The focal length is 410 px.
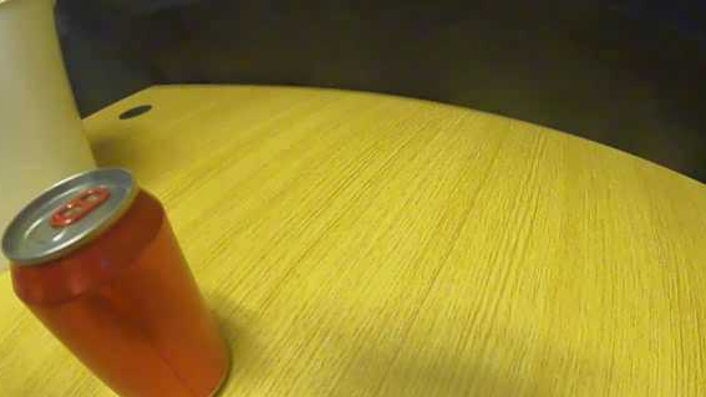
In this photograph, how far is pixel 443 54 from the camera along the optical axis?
44.0 cm

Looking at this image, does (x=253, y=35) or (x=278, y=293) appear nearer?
(x=278, y=293)

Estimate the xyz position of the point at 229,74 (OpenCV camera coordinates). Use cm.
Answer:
(-18.8, -23.5, 59.0)

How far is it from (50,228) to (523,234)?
0.889 feet

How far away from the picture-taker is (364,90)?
531 millimetres

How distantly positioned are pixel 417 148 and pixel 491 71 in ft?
0.54

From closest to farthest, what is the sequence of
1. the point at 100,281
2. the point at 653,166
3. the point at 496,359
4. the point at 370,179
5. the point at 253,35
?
the point at 100,281 → the point at 496,359 → the point at 370,179 → the point at 653,166 → the point at 253,35

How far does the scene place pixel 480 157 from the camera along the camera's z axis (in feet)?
1.20

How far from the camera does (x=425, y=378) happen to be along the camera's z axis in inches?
6.55

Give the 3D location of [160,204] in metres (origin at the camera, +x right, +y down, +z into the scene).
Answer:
(-0.068, -0.001, 0.130)

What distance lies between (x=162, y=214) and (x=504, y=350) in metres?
0.17

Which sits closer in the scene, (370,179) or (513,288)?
(513,288)

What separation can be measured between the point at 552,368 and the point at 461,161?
23.2cm

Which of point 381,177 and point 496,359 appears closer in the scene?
point 496,359

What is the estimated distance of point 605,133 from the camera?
16.08 inches

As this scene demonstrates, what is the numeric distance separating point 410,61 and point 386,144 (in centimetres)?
16.4

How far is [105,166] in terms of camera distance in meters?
0.40

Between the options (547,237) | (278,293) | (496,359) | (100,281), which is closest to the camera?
(100,281)

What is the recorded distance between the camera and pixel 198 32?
0.53 m

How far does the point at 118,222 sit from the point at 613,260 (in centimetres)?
29.2

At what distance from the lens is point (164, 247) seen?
4.87 inches

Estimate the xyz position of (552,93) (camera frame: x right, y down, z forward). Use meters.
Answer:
(0.225, -0.152, 0.412)

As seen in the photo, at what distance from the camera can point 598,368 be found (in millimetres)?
165
